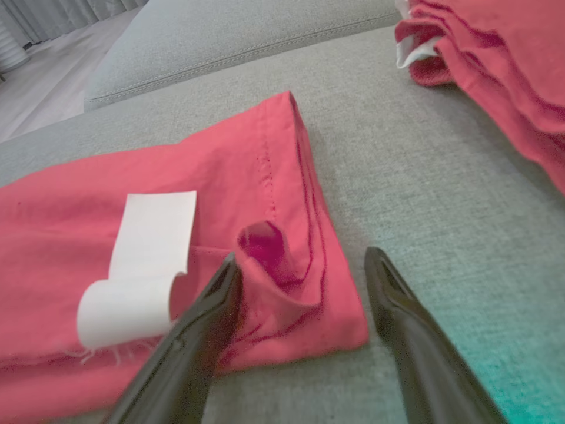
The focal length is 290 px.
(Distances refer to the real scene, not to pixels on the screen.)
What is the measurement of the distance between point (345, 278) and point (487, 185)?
6.7 centimetres

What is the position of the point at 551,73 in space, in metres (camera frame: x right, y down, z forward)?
(0.088, -0.046, 0.090)

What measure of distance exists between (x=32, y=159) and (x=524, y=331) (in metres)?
0.307

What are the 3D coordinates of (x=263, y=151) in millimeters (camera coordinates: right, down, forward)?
(-7, -24, 120)

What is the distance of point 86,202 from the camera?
127 millimetres

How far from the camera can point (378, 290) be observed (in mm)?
79

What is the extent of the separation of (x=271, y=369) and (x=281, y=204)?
55mm

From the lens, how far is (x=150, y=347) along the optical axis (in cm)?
8.5

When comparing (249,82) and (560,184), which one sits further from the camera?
(249,82)

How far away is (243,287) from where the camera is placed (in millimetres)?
95

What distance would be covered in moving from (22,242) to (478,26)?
0.630 feet

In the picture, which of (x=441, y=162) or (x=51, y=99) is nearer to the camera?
(x=441, y=162)

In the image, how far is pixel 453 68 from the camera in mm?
117

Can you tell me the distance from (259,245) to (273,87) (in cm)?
14.0

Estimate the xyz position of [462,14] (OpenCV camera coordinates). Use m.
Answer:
(0.074, -0.081, 0.117)

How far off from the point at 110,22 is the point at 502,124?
3.527 meters

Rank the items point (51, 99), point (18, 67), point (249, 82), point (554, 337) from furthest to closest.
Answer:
1. point (18, 67)
2. point (51, 99)
3. point (249, 82)
4. point (554, 337)

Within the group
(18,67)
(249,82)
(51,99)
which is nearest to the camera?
(249,82)

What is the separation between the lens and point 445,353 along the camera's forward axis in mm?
59

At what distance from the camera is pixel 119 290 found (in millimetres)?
87

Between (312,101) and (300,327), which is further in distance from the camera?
(312,101)

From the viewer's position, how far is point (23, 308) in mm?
100

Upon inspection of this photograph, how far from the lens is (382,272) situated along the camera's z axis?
0.084 meters
